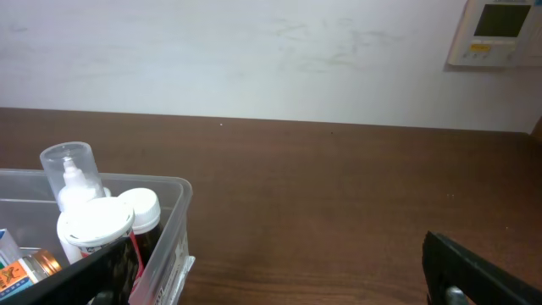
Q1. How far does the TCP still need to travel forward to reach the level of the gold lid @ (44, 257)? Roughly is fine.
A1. 4 inches.

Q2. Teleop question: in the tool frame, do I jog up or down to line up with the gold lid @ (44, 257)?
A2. Down.

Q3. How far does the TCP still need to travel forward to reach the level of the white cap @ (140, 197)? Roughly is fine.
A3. 4 inches.

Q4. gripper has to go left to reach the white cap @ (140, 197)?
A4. Yep.

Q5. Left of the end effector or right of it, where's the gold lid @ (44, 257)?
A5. Left.

